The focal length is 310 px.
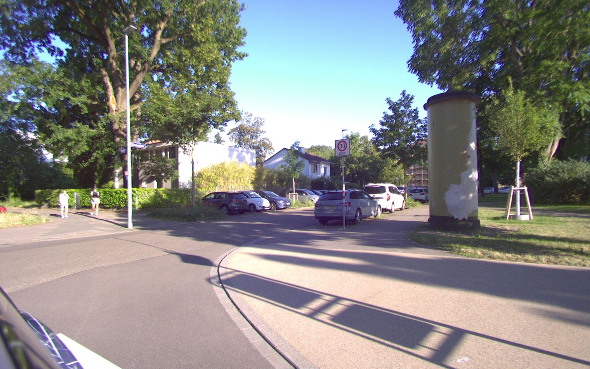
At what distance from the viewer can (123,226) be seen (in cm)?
1453

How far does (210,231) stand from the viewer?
11.9 meters

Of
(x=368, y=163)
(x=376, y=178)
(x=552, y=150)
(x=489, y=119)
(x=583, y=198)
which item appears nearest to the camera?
(x=489, y=119)

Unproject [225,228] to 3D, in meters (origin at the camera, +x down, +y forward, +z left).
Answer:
(1.84, 13.02, 2.75)

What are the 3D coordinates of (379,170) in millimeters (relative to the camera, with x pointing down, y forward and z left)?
(-2584, 62828, -18139)

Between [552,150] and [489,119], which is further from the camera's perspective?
[552,150]

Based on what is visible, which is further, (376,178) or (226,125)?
(376,178)

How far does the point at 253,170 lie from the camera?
30.2m

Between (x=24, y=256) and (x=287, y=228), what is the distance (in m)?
8.28

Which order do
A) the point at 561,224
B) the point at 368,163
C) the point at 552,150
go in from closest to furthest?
1. the point at 561,224
2. the point at 552,150
3. the point at 368,163

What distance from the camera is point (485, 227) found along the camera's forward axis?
9.59 m

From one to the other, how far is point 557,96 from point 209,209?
21.5 meters

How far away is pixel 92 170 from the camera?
30521 millimetres

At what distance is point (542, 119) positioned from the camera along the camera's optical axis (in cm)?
1146

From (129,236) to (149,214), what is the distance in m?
9.37

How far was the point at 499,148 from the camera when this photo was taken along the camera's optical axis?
1265 cm

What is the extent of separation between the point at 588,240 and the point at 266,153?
57736 mm

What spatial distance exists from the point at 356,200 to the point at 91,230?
38.0ft

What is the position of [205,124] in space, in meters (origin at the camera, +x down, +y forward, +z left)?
(-3.12, 16.72, 4.62)

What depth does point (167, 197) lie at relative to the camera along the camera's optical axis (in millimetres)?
21925

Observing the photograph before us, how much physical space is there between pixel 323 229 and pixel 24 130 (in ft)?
153

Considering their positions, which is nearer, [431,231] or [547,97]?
[431,231]

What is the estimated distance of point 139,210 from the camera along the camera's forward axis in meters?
20.5
